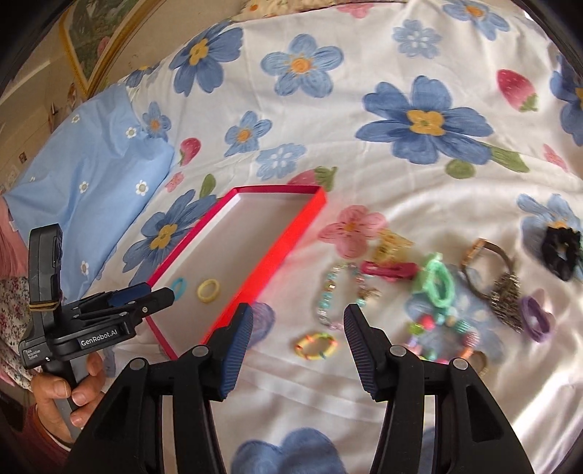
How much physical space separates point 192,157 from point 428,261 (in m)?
0.693

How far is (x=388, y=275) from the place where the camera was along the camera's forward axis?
200 millimetres

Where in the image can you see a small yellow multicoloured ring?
[315, 346]

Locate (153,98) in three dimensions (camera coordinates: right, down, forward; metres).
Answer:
(-0.494, -0.520, 0.522)

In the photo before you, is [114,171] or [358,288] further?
[114,171]

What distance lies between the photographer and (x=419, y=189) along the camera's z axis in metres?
0.252

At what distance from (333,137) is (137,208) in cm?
61.1

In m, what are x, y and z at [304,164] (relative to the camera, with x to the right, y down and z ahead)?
(0.016, -0.159, 0.405)

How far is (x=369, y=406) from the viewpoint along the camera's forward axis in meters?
0.128

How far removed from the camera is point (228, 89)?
0.453m

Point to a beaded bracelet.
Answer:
[330,295]

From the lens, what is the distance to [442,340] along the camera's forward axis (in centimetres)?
14.4

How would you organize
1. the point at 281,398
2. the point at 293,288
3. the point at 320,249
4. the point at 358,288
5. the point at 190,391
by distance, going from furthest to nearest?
1. the point at 320,249
2. the point at 293,288
3. the point at 358,288
4. the point at 281,398
5. the point at 190,391

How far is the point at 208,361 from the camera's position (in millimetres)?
72

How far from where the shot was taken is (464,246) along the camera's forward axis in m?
0.183

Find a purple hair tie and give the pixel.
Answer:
[534,315]

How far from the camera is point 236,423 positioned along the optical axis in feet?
0.474

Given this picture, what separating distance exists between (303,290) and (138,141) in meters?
0.864

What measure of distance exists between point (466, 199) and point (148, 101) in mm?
926

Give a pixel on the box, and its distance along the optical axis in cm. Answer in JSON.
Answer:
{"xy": [277, 252], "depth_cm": 25.6}

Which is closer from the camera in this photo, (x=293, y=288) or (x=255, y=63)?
(x=293, y=288)

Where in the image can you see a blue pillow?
(91, 175)
